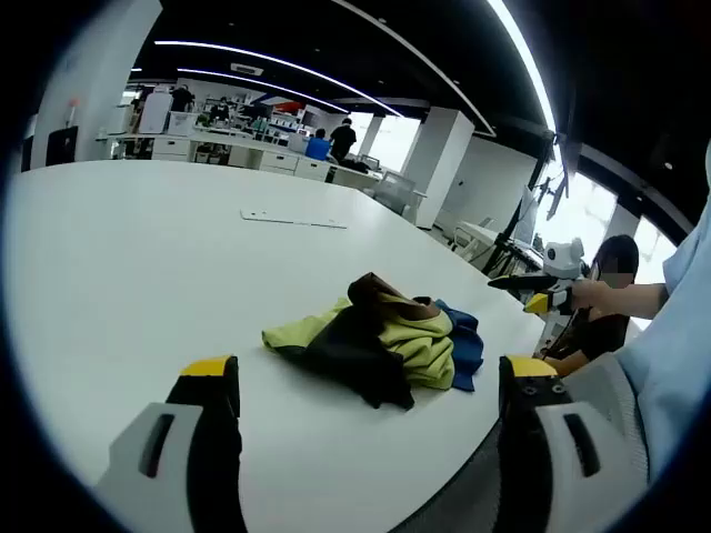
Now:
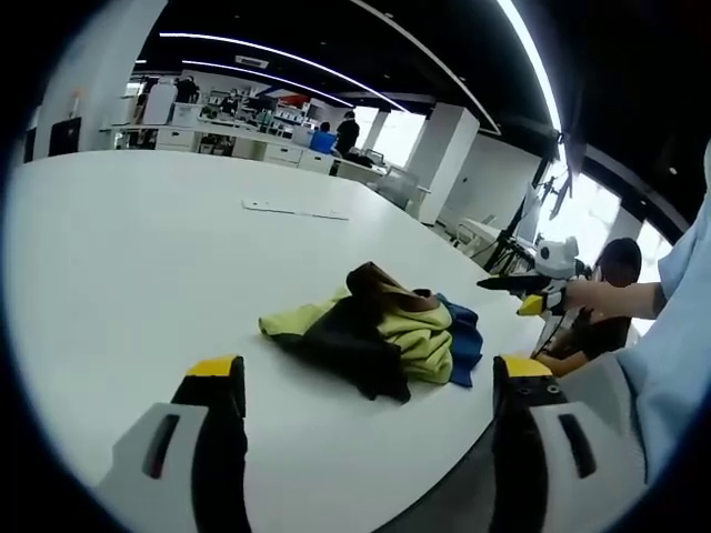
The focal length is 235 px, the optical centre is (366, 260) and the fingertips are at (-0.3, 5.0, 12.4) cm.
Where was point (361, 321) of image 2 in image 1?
[363, 331]
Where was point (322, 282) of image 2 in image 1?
[322, 292]
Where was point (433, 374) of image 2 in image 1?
[436, 381]
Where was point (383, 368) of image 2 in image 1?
[387, 376]
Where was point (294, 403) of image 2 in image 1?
[299, 413]
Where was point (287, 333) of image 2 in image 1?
[290, 345]
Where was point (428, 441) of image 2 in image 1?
[432, 446]
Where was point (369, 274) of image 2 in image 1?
[370, 285]
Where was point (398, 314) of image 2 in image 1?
[399, 323]
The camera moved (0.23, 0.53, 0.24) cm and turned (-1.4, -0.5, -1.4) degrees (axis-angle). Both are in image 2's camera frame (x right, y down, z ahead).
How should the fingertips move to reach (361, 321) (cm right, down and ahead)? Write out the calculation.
In image 1: (363, 331)
Lens distortion: small
Corrected for the turn = (363, 331) rotated by (1.4, 0.5, 1.4) degrees = (363, 325)
Disparity in y = 325 - 321 = 4 px, too small to triangulate
Estimated depth ≈ 25.2 cm
Right of the camera ≈ -0.5 cm
Down from the camera ≈ 6.7 cm
Offset = (right, down, depth) - fingertips = (-0.5, 6.7, 25.2) - (-0.3, 5.0, 12.4) = (-0.2, 1.7, 12.8) cm
Between the fingers? no
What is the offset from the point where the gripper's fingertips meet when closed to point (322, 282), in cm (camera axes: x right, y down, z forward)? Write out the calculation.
In image 1: (322, 292)
Lens distortion: small
Corrected for the turn = (322, 292) rotated by (1.4, 0.5, 1.4) degrees = (324, 285)
Disparity in y = 285 - 282 = 3 px, too small to triangulate
Estimated depth ≈ 35.8 cm
Right of the camera = (x - centre x) * depth / focal length = (322 - 366) * 35.8 / 235 = -6.7 cm
Down from the camera = (y - centre y) * depth / focal length = (282 - 260) * 35.8 / 235 = 3.4 cm
Offset = (right, down, depth) - fingertips = (-6.7, 3.4, 35.8) - (-0.3, 5.0, 12.4) = (-6.4, -1.6, 23.4) cm
Between the fingers? no
